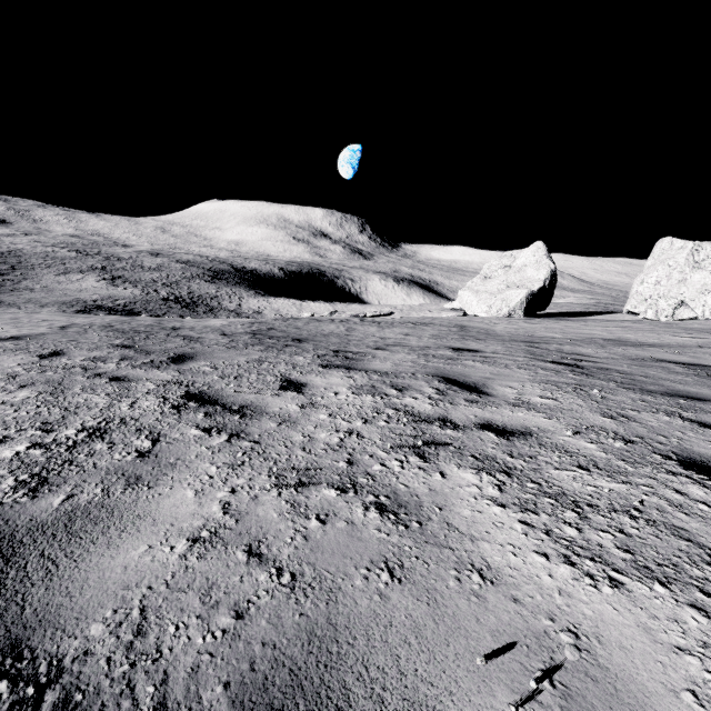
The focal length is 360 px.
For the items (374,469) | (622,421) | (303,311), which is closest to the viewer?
(374,469)

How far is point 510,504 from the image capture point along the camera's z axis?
192cm

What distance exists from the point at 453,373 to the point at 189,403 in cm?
325

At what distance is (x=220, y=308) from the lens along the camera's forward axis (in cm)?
5606

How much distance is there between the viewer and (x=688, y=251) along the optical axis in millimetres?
24625

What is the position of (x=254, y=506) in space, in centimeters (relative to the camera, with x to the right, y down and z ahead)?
(-52, 78, 185)

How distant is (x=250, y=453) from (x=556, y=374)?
14.0 feet

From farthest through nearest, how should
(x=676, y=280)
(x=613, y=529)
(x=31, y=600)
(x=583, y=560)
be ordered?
(x=676, y=280)
(x=613, y=529)
(x=583, y=560)
(x=31, y=600)

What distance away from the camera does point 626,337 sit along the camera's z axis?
1115 centimetres

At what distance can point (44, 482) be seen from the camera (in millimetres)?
1956

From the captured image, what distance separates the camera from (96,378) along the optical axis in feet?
13.6

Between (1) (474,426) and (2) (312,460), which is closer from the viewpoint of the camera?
(2) (312,460)

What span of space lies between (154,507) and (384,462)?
53.0 inches

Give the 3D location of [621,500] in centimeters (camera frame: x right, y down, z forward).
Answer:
(146, 80, 196)

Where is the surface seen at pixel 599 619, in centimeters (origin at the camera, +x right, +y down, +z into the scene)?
(87, 94, 127)

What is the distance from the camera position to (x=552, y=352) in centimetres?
796

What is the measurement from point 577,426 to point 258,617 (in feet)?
9.21

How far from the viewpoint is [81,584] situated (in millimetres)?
1313

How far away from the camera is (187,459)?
2.30 m

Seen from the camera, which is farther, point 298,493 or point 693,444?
point 693,444

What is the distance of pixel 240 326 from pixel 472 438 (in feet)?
37.6

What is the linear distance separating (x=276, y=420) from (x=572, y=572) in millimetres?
2279
